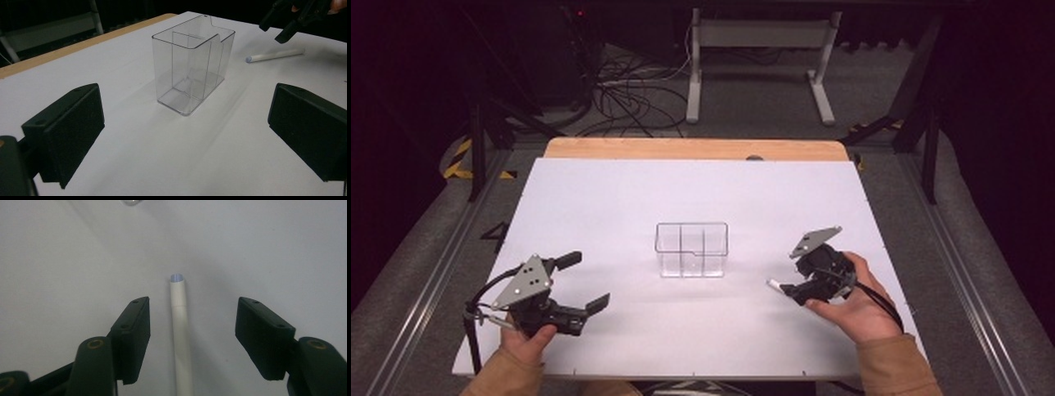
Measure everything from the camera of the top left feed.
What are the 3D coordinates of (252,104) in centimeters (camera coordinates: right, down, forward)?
(12.2, 0.9, 27.5)

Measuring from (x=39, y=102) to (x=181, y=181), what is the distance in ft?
0.853

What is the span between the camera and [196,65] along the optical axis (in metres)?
0.211

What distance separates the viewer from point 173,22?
61.2 cm

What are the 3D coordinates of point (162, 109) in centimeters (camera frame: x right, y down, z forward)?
(-1.7, 1.8, 26.9)

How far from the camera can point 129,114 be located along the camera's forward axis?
0.857ft

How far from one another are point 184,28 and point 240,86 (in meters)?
0.140

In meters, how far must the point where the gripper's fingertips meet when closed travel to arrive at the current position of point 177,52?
0.105

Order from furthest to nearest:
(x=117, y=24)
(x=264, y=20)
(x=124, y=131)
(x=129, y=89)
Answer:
1. (x=117, y=24)
2. (x=264, y=20)
3. (x=129, y=89)
4. (x=124, y=131)

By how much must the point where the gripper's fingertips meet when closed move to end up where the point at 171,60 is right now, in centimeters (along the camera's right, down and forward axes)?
(-0.7, -4.0, 10.7)

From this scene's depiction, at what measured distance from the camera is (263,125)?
0.240 meters

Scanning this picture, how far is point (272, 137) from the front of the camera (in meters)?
0.223

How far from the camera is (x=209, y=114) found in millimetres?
258

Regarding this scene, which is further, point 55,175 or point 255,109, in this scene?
point 255,109

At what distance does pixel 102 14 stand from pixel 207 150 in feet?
8.156

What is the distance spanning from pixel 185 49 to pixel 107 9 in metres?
2.446

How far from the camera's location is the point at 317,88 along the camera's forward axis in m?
0.302

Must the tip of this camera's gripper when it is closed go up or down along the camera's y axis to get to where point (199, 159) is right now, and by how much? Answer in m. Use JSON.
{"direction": "down", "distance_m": 0.074}

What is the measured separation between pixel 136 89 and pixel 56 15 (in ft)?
6.096

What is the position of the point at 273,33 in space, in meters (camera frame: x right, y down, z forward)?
(0.290, -0.191, 0.515)

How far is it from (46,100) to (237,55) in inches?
15.43

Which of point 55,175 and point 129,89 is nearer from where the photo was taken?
point 55,175

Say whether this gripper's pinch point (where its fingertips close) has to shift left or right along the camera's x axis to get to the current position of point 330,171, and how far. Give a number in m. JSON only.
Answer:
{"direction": "right", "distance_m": 0.049}

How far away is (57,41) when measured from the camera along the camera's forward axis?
168.1 centimetres

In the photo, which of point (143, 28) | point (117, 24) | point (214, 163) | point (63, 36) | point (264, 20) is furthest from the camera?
point (117, 24)

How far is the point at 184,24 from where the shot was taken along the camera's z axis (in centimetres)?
26.0
